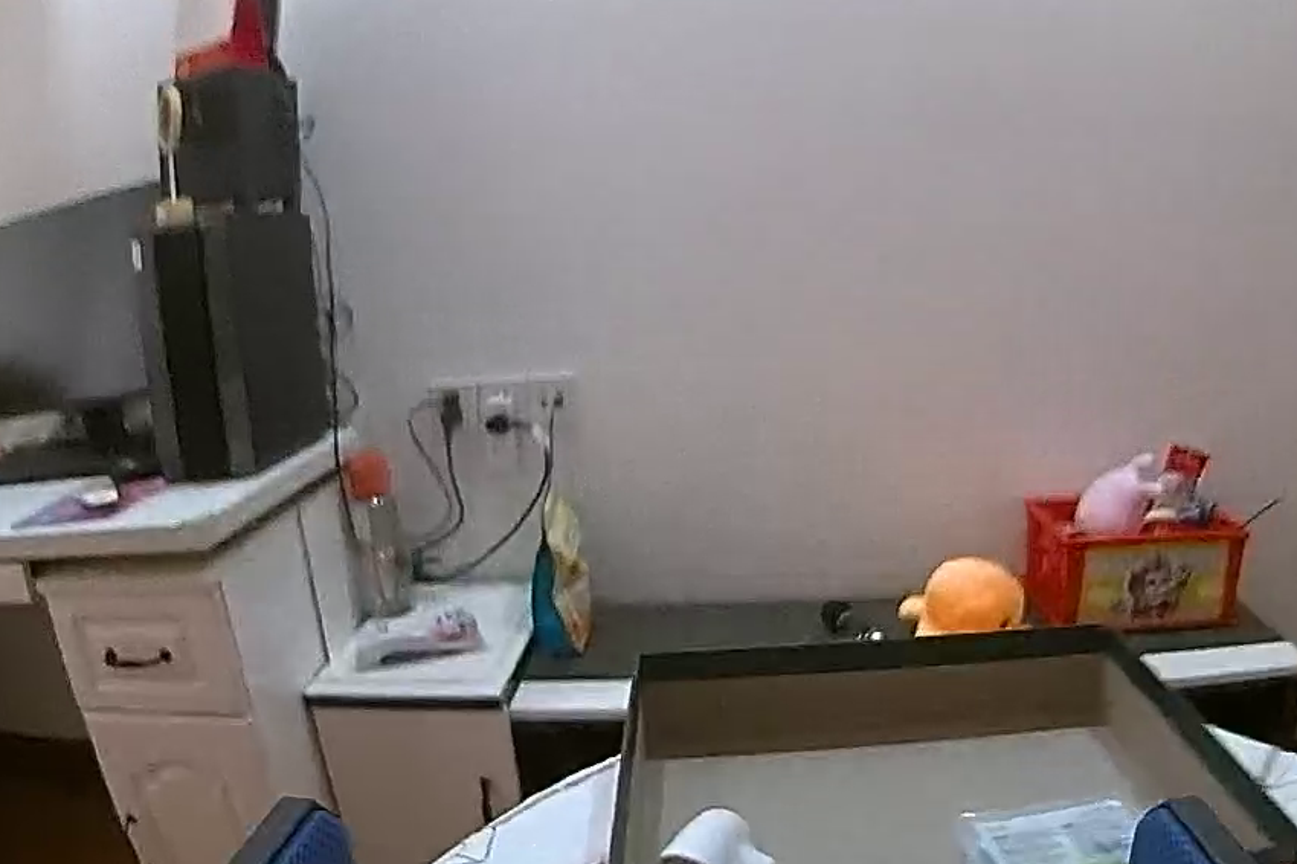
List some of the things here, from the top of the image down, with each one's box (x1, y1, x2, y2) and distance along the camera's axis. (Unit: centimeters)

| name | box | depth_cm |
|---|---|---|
| pink plush toy | [1074, 452, 1164, 534] | 135.0 |
| red plastic basket | [1022, 495, 1248, 630] | 133.3 |
| orange plush toy | [900, 557, 1025, 637] | 126.7 |

